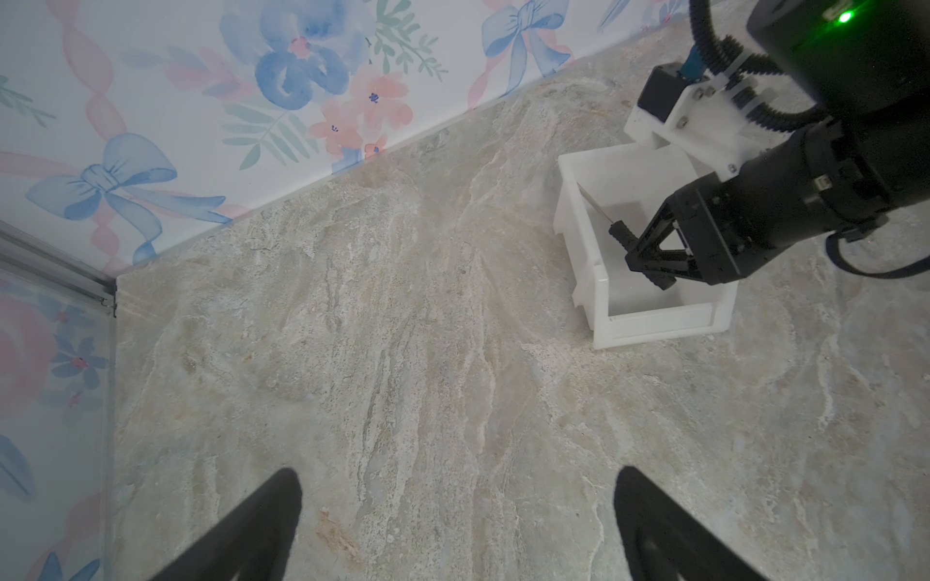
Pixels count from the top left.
Would moving the gripper 8 cm in its pointing direction leave it still before the screwdriver? Yes or no?
=> yes
gripper to the screwdriver: go left or go right?
=> right
